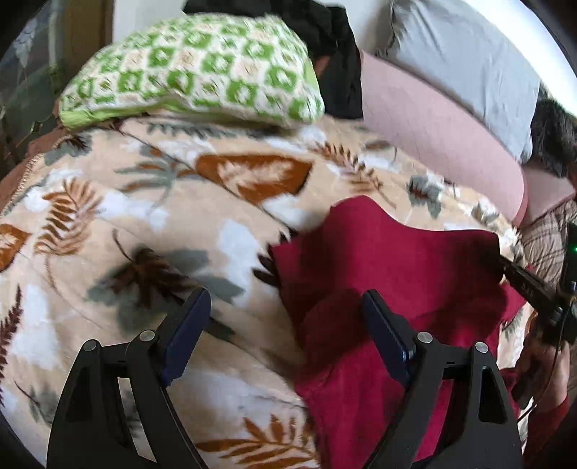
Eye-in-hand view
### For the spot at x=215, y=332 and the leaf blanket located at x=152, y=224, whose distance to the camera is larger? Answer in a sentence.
Depth comparison of the spot at x=215, y=332 and the leaf blanket located at x=152, y=224: the farther is the leaf blanket located at x=152, y=224.

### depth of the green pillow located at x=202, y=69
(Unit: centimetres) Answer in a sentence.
Along the camera's viewing axis, the green pillow located at x=202, y=69 is 22.7 cm out.

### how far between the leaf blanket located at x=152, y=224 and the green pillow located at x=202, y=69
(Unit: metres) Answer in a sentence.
The straight-line distance between the leaf blanket located at x=152, y=224 and the green pillow located at x=202, y=69 is 0.221 m.

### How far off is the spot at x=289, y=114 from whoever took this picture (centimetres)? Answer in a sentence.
Looking through the camera, the spot at x=289, y=114 is about 28.9 cm away.

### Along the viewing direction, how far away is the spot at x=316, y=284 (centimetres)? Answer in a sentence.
From the lens, the spot at x=316, y=284 is about 18.6 cm away.

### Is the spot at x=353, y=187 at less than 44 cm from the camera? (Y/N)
Y.

